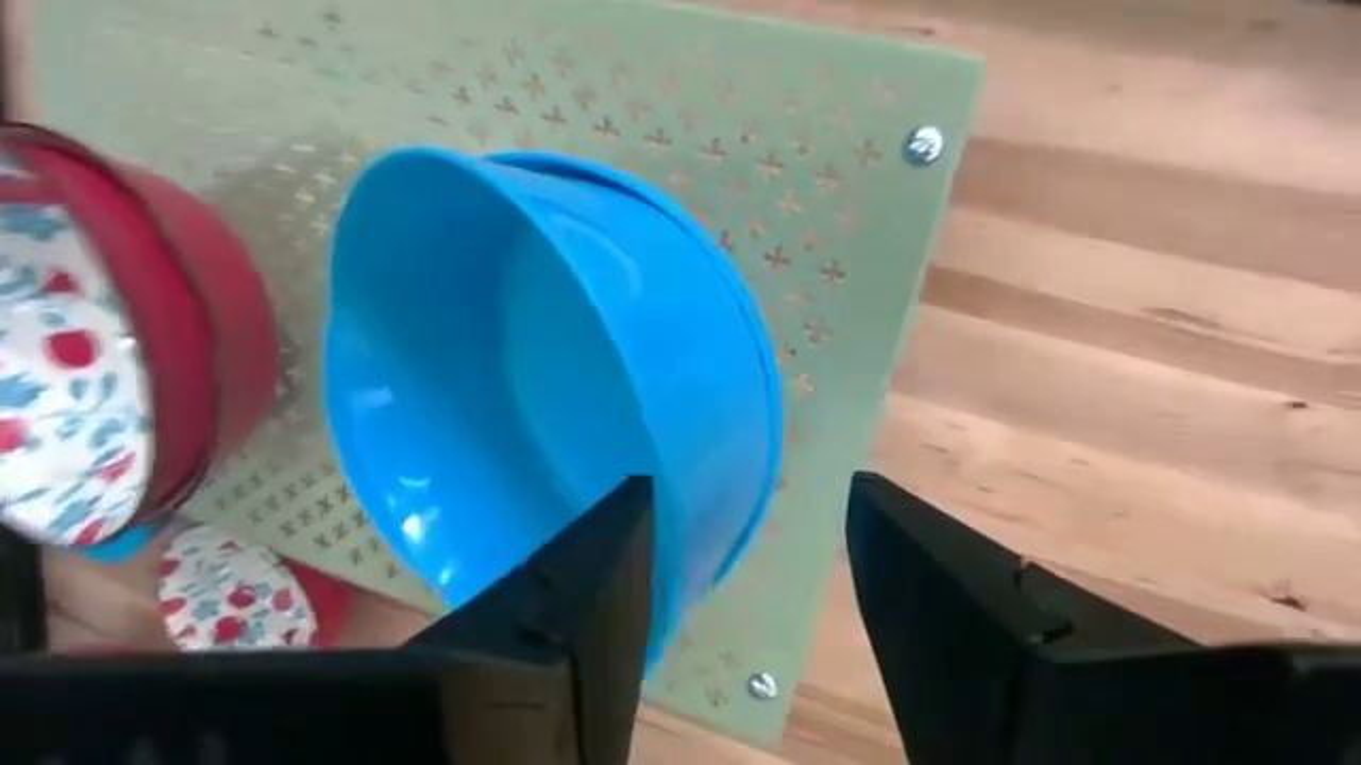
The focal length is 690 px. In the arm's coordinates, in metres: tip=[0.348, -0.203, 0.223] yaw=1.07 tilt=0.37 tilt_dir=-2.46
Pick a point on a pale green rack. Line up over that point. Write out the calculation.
Pale green rack: pixel (247, 94)
Where the gripper would land: (843, 383)
Gap right in the image ~ -0.194 m
Gap up in the image ~ 0.086 m
Image right, in the arm's axes = (cos(yaw), sin(yaw)) = (cos(1.07), sin(1.07)) = (0.480, 0.877)
Image up, in the arm's axes = (-sin(yaw), cos(yaw)) = (-0.877, 0.480)
Move = gap right * image right + gap up * image up = -0.194 * (0.480, 0.877) + 0.086 * (-0.877, 0.480) = (-0.169, -0.129) m
Target = tip + move = (0.348, -0.203) + (-0.169, -0.129) = (0.179, -0.332) m
Distance to move = sqrt((-0.169)**2 + (-0.129)**2) = 0.213 m
Already lined up (within 0.02 m)? 0.213 >= 0.02, so no
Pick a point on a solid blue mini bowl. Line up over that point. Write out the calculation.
Solid blue mini bowl: pixel (549, 353)
Where the gripper would land: (843, 383)
Gap right in the image ~ -0.078 m
Gap up in the image ~ 0.009 m
Image right, in the arm's axes = (cos(yaw), sin(yaw)) = (cos(1.07), sin(1.07)) = (0.480, 0.877)
Image up, in the arm's axes = (-sin(yaw), cos(yaw)) = (-0.877, 0.480)
Move = gap right * image right + gap up * image up = -0.078 * (0.480, 0.877) + 0.009 * (-0.877, 0.480) = (-0.045, -0.064) m
Target = tip + move = (0.348, -0.203) + (-0.045, -0.064) = (0.303, -0.267) m
Distance to move = sqrt((-0.045)**2 + (-0.064)**2) = 0.078 m
Already lined up (within 0.02 m)? 0.078 >= 0.02, so no
